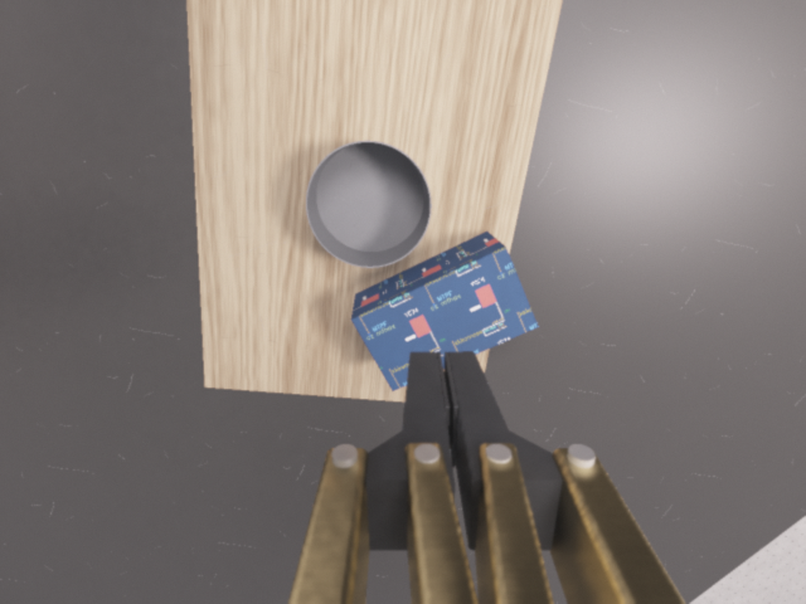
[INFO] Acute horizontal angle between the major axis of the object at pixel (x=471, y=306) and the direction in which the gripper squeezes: 25°
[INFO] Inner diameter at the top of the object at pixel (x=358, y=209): 9.2 cm
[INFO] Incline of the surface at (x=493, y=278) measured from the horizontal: 0°
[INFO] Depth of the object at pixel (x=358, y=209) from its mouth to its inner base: 4.7 cm
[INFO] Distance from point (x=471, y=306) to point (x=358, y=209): 12.7 cm
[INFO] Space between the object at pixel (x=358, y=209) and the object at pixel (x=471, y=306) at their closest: 2.3 cm
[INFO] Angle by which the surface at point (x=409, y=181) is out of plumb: 90°
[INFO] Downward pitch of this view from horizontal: 69°
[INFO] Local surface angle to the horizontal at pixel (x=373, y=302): 89°
